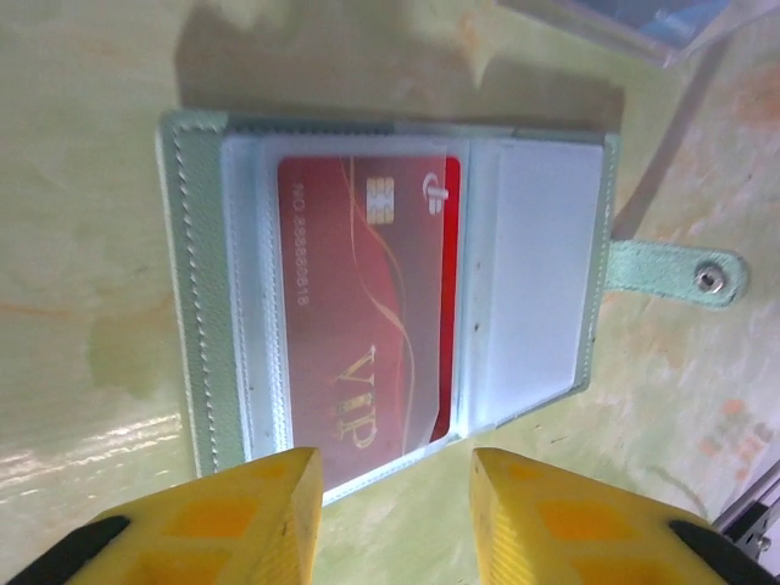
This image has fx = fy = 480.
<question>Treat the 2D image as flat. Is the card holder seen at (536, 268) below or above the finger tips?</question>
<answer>The card holder seen at (536, 268) appears above the finger tips in the 2D image.</answer>
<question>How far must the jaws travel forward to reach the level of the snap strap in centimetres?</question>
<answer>10.9 centimeters more.</answer>
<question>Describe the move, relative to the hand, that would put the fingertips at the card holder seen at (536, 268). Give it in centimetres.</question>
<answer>Looks like 4.7 centimeters right, 0.1 centimeters up and 7.7 centimeters forward.</answer>
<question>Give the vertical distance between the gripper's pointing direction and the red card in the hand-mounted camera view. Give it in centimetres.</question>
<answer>Shift 1.0 centimeters up to line up.</answer>
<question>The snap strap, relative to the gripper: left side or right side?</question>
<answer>Right, no doubt.</answer>
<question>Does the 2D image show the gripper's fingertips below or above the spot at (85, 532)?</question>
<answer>The gripper's fingertips appear above the spot at (85, 532) in the 2D image.</answer>
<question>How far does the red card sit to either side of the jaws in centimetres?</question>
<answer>It's 0.8 centimeters left.</answer>
